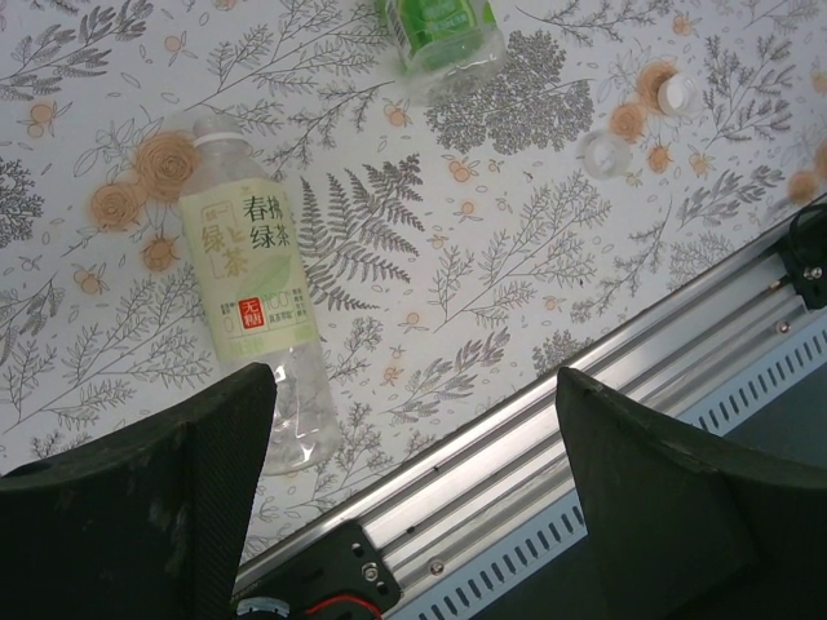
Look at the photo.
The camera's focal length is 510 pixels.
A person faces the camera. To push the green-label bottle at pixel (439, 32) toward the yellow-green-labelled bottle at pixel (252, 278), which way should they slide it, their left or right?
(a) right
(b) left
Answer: a
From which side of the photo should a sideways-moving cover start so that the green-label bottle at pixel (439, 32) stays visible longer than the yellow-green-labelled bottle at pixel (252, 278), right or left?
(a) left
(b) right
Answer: a
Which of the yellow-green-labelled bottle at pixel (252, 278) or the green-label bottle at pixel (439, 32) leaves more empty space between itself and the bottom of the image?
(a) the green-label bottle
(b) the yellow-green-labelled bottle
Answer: a
